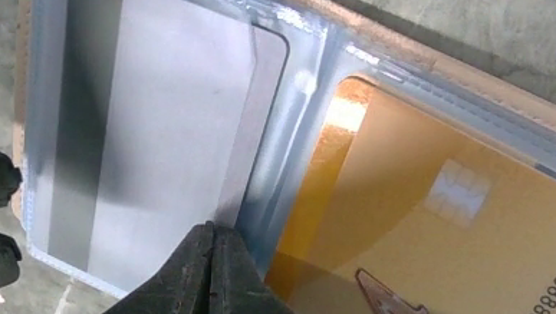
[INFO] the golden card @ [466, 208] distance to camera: 4 in
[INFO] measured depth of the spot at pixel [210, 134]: 5 in
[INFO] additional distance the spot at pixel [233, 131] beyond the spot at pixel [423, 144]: 1 in
